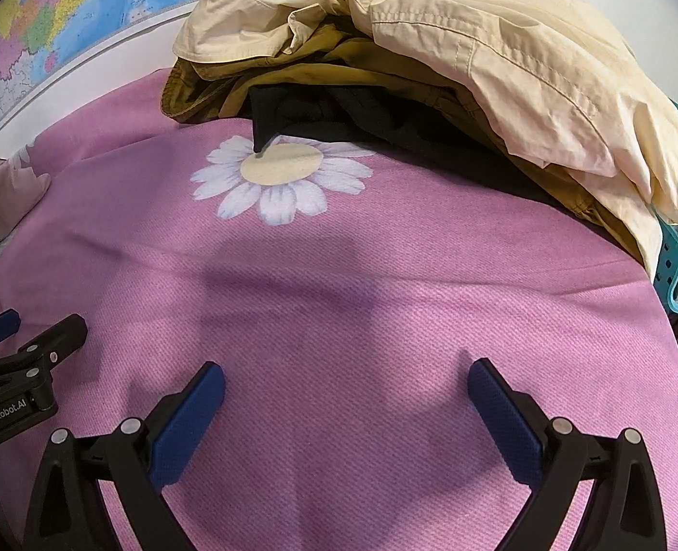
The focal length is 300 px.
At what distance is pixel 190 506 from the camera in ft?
0.249

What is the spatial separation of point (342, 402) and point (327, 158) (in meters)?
0.166

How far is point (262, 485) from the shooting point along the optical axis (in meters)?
0.084

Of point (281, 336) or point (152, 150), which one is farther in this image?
point (152, 150)

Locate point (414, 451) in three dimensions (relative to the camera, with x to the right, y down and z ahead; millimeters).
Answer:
(27, 63, 90)

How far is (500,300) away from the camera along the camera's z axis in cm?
11.9

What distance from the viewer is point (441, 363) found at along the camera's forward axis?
0.110 m

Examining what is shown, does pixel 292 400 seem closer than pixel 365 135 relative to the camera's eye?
Yes

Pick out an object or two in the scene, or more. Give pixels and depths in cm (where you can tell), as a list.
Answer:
- cream jacket [512, 60]
- olive garment [227, 84]: 21.7 cm

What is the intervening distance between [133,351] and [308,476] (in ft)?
0.332

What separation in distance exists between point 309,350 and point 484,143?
173 millimetres

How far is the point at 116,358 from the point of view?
0.113 meters

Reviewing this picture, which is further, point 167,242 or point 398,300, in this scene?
point 167,242

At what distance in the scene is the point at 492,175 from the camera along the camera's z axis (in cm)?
17.3

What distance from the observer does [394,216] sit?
163mm

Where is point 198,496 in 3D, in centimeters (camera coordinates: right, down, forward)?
(-5.4, 8.3, 7.9)

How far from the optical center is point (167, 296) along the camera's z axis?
13.5cm
